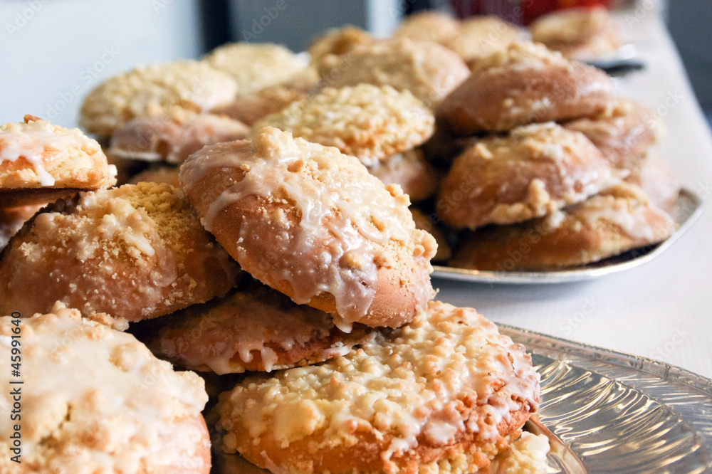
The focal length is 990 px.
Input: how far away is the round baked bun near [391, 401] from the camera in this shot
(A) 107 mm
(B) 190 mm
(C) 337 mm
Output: (C)
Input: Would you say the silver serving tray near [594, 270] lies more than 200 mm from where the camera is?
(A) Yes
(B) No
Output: (A)
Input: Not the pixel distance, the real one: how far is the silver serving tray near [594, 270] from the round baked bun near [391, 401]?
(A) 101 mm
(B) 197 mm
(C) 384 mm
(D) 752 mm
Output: (B)
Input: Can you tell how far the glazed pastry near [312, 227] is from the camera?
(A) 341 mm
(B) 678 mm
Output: (A)
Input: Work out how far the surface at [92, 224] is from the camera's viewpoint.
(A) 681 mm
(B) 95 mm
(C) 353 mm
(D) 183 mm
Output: (C)
